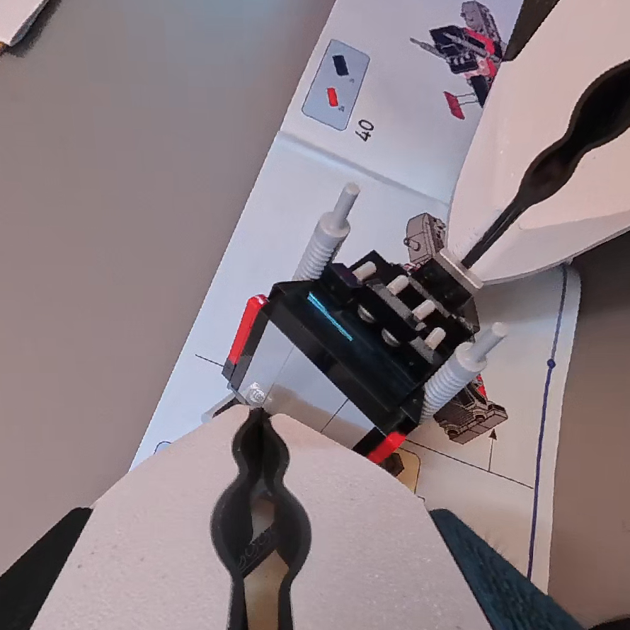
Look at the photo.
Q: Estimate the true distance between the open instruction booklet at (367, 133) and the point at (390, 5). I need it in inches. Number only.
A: 3.6
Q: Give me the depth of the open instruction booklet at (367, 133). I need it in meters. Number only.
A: 0.255
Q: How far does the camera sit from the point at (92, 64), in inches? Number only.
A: 8.9
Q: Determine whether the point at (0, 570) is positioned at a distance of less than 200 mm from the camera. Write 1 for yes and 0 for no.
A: 1
